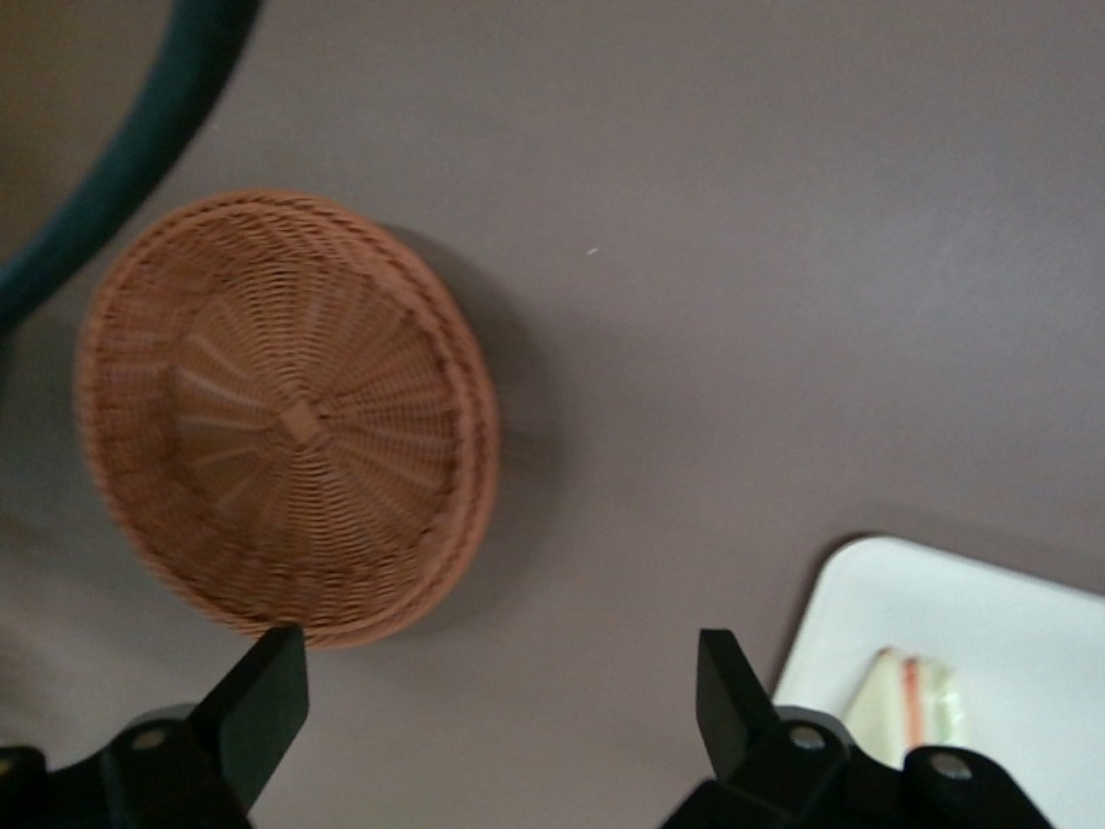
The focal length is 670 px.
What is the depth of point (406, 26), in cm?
40.3
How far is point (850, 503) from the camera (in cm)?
40.8
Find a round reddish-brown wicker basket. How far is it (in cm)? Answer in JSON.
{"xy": [289, 423], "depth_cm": 45.8}
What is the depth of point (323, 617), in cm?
45.1
